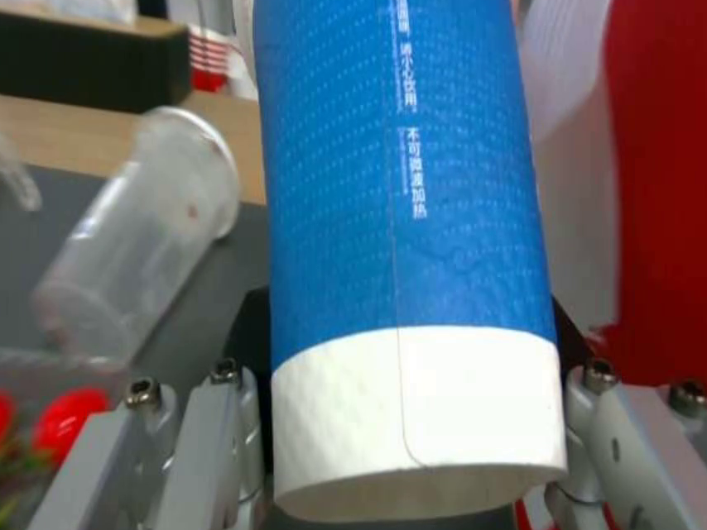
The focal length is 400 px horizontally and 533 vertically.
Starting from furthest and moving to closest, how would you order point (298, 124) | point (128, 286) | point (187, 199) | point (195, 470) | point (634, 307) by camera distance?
1. point (187, 199)
2. point (128, 286)
3. point (634, 307)
4. point (298, 124)
5. point (195, 470)

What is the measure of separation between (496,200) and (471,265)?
1.3 cm

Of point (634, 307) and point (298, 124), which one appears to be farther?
point (634, 307)

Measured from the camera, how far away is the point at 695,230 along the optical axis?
102 mm

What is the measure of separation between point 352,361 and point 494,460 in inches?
1.08

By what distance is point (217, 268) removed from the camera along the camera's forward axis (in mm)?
337

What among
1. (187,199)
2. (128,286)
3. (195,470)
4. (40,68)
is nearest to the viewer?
(195,470)

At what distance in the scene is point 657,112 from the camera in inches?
4.50

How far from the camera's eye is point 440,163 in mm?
78

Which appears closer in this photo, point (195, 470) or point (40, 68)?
point (195, 470)

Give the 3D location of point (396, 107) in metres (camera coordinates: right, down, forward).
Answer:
(0.009, -0.023, 0.080)

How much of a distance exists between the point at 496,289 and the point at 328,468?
1.55 inches

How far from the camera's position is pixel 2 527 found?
17.4cm

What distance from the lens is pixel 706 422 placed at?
7.8cm

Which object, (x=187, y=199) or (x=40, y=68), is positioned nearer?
(x=187, y=199)

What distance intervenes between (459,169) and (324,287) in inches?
1.24

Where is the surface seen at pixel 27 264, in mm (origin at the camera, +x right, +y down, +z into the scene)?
(-254, 0, 314)

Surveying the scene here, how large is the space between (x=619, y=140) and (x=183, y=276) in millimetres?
265

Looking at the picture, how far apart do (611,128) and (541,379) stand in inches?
3.59

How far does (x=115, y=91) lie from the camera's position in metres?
0.527

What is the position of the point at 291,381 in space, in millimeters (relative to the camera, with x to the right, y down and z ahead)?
(-12, 17, 80)

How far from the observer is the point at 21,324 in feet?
0.903

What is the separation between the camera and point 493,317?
7.4 centimetres
